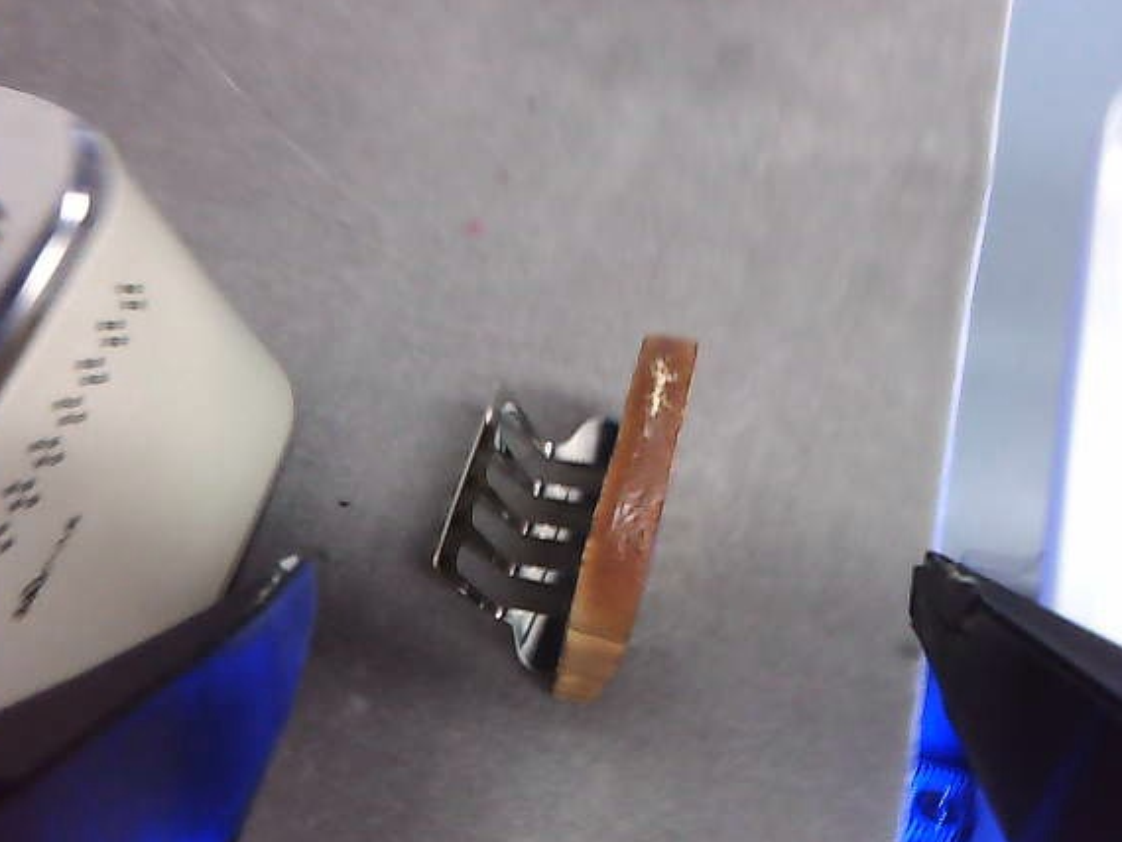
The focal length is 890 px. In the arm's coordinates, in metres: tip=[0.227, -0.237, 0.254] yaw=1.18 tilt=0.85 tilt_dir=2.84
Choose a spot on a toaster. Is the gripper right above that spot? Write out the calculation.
Toaster: at (111, 445)
Spot straight below the gripper: (684, 769)
Error right in the image ~ -0.171 m
Error up in the image ~ 0.085 m
Image right, in the arm's axes = (cos(yaw), sin(yaw)) = (cos(1.18), sin(1.18)) = (0.381, 0.925)
Image up, in the arm's axes = (-sin(yaw), cos(yaw)) = (-0.925, 0.381)
Move = error right * image right + error up * image up = -0.171 * (0.381, 0.925) + 0.085 * (-0.925, 0.381) = (-0.144, -0.126) m
Target = tip + move = (0.227, -0.237) + (-0.144, -0.126) = (0.083, -0.363) m
Length of the move = sqrt((-0.144)**2 + (-0.126)**2) = 0.191 m
Lined up (within 0.02 m)? 0.191 >= 0.02, so no
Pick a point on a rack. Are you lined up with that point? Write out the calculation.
Rack: at (508, 534)
Spot straight below the gripper: (684, 769)
Error right in the image ~ -0.073 m
Error up in the image ~ 0.098 m
Image right, in the arm's axes = (cos(yaw), sin(yaw)) = (cos(1.18), sin(1.18)) = (0.381, 0.925)
Image up, in the arm's axes = (-sin(yaw), cos(yaw)) = (-0.925, 0.381)
Move = error right * image right + error up * image up = -0.073 * (0.381, 0.925) + 0.098 * (-0.925, 0.381) = (-0.118, -0.030) m
Target = tip + move = (0.227, -0.237) + (-0.118, -0.030) = (0.109, -0.267) m
Length of the move = sqrt((-0.118)**2 + (-0.030)**2) = 0.122 m
Lined up (within 0.02 m)? 0.122 >= 0.02, so no
